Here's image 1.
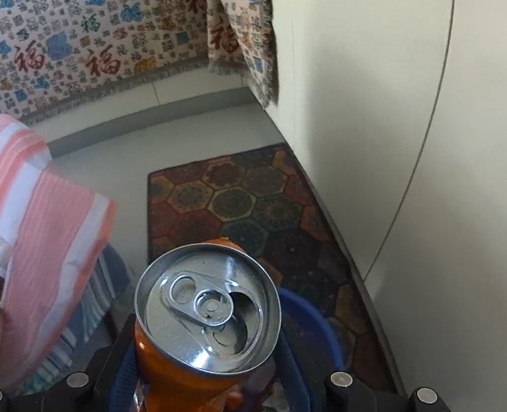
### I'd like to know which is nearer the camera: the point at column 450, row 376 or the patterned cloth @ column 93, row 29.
the point at column 450, row 376

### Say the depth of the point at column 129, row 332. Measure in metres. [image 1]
0.094m

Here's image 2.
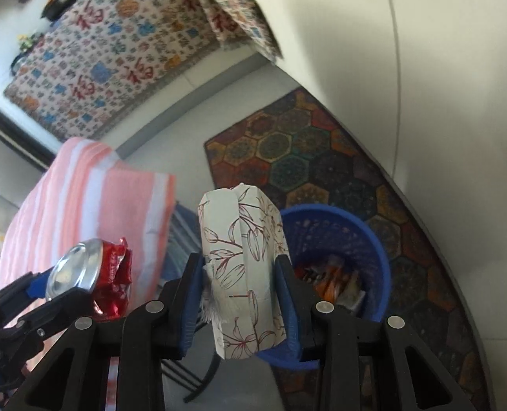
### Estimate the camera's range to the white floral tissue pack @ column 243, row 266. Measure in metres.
0.095m

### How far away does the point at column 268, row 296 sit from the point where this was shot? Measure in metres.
0.098m

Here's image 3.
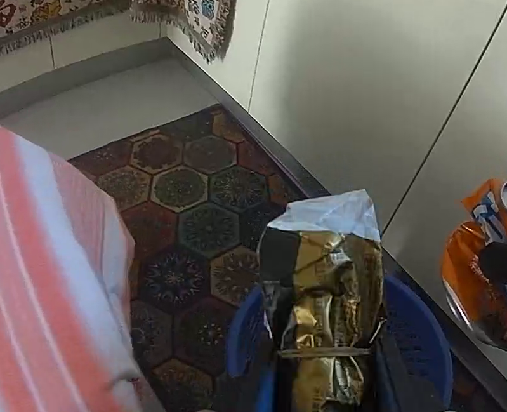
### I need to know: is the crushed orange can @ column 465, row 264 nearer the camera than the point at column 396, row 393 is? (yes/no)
no

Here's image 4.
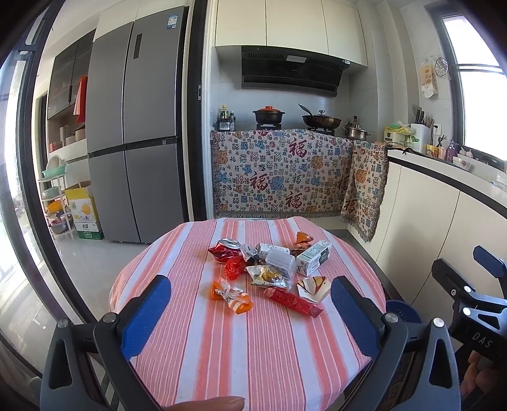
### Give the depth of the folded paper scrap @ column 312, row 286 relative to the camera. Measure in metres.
0.404m

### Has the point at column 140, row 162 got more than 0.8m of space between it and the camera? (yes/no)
yes

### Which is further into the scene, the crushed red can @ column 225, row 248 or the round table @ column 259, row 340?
the crushed red can

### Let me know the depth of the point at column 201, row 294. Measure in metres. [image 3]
0.674m

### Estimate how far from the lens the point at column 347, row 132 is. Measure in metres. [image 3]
0.634m

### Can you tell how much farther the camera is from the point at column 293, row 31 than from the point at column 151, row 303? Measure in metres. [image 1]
0.474m

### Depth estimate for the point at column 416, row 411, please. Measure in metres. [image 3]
0.069m

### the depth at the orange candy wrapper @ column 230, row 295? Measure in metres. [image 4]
0.360m

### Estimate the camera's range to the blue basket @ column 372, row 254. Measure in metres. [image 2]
0.321m

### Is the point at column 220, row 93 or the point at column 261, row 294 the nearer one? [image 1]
the point at column 261, row 294

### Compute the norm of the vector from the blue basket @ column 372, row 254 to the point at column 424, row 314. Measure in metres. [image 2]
0.287m

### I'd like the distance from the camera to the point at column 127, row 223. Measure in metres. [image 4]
1.300m

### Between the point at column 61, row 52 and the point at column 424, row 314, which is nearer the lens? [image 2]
the point at column 424, row 314

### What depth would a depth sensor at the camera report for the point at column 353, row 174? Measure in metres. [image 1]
0.517m

